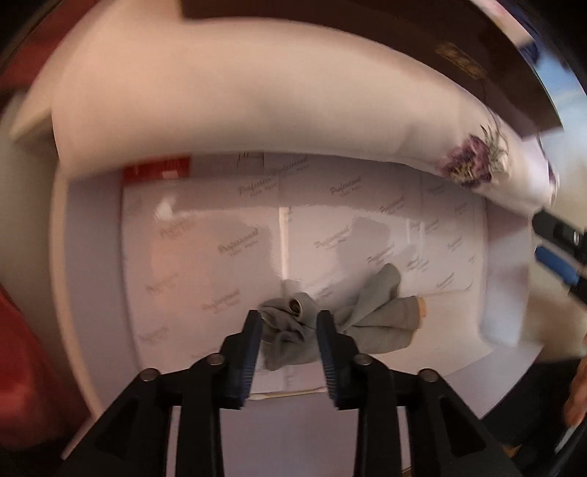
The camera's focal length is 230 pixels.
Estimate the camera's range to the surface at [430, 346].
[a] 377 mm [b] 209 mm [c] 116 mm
[b] 209 mm
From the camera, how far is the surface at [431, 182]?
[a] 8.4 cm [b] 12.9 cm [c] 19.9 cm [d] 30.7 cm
[c] 19.9 cm
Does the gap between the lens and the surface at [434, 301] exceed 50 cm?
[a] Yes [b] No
[b] No
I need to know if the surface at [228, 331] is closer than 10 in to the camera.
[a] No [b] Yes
[b] Yes
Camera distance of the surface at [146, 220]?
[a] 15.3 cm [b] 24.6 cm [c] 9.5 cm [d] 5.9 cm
[a] 15.3 cm
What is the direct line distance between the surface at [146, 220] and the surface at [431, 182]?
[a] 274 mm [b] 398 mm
[a] 274 mm
